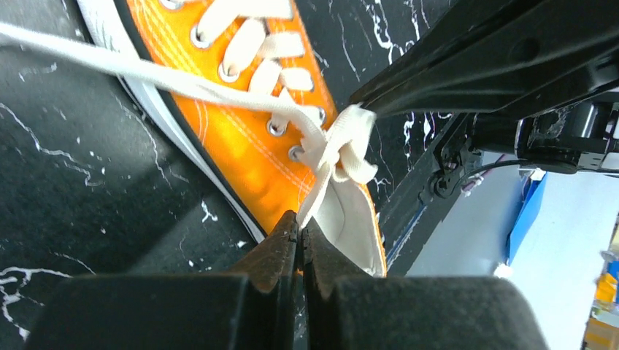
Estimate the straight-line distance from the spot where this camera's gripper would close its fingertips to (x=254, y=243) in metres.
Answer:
0.079

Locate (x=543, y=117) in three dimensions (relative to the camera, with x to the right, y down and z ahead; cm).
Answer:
(27.2, -6.9, 35.3)

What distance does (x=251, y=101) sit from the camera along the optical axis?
137 mm

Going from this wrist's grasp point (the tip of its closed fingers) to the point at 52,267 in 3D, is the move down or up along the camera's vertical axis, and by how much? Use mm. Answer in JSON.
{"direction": "down", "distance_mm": 22}

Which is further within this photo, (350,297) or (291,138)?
(291,138)

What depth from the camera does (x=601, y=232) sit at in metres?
2.149

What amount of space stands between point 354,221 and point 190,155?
0.106 meters

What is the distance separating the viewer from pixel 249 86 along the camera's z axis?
0.140m

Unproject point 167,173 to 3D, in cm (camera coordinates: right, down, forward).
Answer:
(-7.2, -0.3, 16.6)

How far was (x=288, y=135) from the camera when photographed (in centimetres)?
15.6

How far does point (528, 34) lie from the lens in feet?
0.349

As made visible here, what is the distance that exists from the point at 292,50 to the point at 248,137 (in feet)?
0.144

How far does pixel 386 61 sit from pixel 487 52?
17.2 centimetres

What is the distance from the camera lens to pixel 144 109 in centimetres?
14.9

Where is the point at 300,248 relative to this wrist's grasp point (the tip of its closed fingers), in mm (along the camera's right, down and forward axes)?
(1, 6, -44)

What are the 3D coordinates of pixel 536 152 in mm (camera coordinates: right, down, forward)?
(271, -30, 363)

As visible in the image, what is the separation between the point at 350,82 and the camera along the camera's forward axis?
0.251 m

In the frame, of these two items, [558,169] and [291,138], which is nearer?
[291,138]

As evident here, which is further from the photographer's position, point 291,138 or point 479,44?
point 291,138

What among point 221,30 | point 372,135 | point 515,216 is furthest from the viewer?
point 515,216

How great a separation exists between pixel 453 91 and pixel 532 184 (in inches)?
30.67

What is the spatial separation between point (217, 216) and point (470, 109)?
155 millimetres

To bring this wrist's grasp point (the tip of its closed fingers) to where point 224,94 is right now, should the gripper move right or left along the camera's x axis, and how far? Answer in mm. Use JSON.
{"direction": "left", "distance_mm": 31}

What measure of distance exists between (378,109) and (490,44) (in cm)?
5.3

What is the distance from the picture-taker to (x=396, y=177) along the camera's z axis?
0.330 metres

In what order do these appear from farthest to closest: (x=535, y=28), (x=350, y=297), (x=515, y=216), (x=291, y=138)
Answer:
(x=515, y=216)
(x=291, y=138)
(x=535, y=28)
(x=350, y=297)

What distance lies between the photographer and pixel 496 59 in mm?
115
